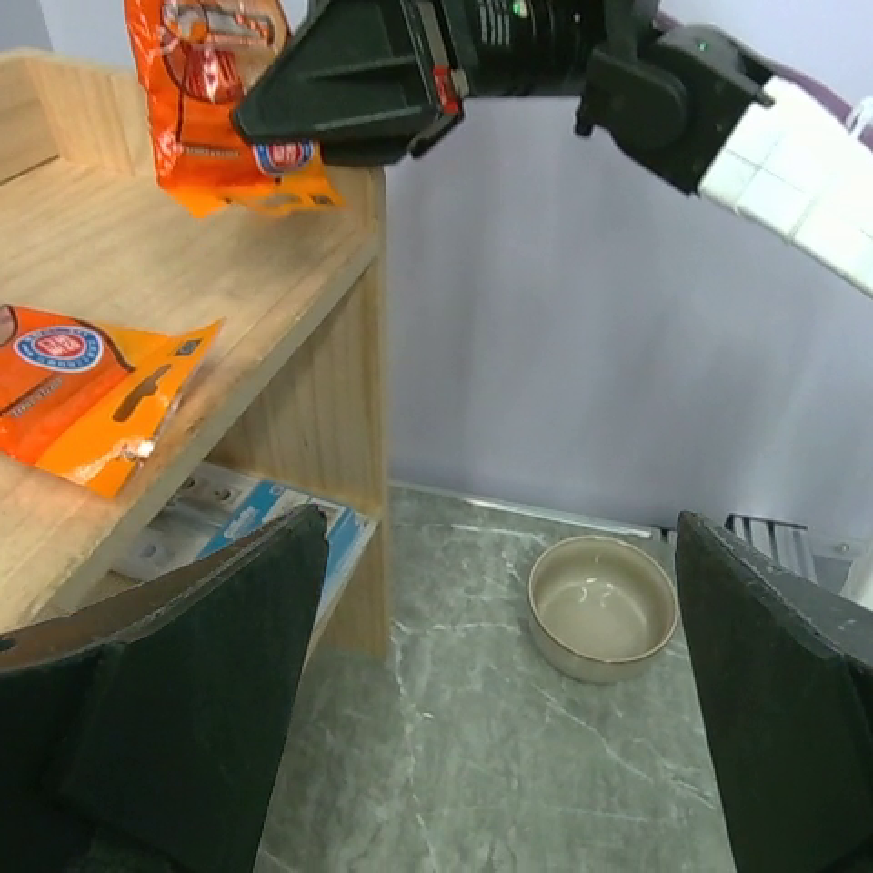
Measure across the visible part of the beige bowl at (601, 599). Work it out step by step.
Physical span ≈ 14.4 cm
Edges: (602, 537), (602, 682)
Span in the image = 682 − 537 = 145 px
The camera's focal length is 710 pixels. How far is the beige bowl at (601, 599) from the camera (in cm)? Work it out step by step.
Depth = focal length × physical span ÷ span in the image = 710 × 14.4 ÷ 145 = 70.5 cm
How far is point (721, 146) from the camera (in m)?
0.341
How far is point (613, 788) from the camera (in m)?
0.599
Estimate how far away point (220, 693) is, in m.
0.099
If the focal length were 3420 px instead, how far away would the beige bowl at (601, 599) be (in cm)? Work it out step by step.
Depth = focal length × physical span ÷ span in the image = 3420 × 14.4 ÷ 145 = 339.6 cm
